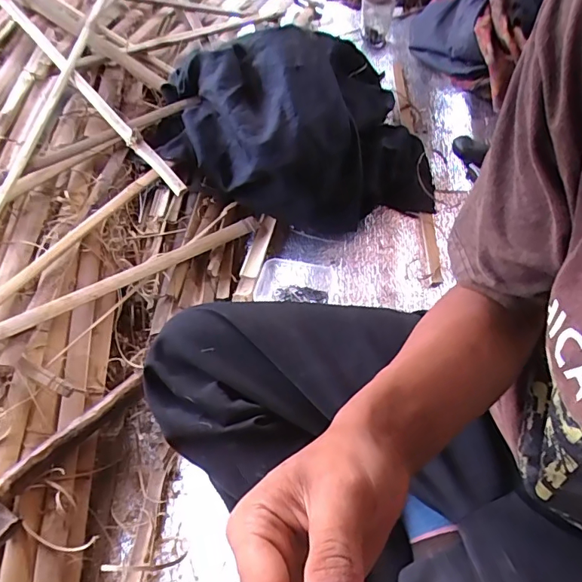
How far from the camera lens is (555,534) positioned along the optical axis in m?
0.374

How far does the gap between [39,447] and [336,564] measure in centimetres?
47.6

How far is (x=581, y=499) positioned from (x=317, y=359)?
0.254 metres

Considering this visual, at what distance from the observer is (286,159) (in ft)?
2.090

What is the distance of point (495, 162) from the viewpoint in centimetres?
32.4

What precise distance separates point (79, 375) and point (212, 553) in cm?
27.1

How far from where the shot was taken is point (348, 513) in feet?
0.609

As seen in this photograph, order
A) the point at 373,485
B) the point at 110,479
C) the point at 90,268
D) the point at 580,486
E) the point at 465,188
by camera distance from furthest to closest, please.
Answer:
the point at 465,188 > the point at 90,268 > the point at 110,479 > the point at 580,486 > the point at 373,485

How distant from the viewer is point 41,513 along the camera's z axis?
20.01 inches

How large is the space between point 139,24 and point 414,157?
1.838ft

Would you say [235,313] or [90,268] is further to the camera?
[90,268]

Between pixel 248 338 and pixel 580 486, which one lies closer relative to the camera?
pixel 580 486

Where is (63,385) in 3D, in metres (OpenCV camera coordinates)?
(-0.269, 0.112, 0.549)

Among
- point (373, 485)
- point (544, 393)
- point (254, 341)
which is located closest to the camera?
point (373, 485)

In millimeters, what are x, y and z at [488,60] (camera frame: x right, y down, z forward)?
(340, -396, 796)

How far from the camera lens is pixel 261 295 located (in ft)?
2.204

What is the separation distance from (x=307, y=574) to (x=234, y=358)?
0.313 meters

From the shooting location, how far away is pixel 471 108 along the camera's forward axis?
0.863 meters

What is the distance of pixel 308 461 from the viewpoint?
0.710ft

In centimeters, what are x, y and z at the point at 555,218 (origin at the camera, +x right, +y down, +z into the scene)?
(16.3, -4.5, 28.5)

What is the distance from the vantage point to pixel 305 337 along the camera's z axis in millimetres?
502

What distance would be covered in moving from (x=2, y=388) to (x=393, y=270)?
536 millimetres

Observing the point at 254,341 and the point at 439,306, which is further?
the point at 254,341
